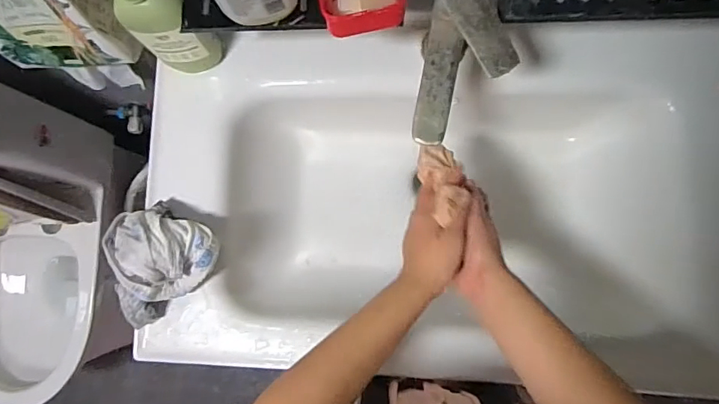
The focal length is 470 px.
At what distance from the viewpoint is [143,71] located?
718 mm

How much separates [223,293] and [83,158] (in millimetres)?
608

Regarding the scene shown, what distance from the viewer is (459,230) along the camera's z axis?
1.605ft

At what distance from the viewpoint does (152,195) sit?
0.645m

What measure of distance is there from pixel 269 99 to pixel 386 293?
0.406 metres

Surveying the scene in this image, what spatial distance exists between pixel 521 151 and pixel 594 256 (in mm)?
186

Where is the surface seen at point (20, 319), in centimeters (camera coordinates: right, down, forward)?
(-89.1, 30.7, 117.0)

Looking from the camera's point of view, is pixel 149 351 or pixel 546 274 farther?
pixel 546 274

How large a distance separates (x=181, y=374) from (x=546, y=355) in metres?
1.417

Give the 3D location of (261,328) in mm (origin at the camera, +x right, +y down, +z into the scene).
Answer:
(-136, 172, 629)

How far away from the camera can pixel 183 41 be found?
0.575 m

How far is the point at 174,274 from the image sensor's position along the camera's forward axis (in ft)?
1.863

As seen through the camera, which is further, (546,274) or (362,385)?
(546,274)

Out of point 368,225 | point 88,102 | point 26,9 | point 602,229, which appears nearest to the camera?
point 26,9

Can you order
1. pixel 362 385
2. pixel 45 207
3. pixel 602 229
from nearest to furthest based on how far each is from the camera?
pixel 362 385
pixel 602 229
pixel 45 207

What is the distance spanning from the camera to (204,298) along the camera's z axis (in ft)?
2.062

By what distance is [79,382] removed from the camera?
1.418 metres

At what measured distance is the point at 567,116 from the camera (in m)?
0.707

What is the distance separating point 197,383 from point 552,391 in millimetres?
1415

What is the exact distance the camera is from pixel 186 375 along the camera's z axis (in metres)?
1.539

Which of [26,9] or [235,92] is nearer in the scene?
[26,9]

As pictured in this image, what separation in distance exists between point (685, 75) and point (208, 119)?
2.116 ft

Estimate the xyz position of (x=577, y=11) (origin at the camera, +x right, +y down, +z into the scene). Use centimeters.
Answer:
(21.9, -19.4, 49.5)
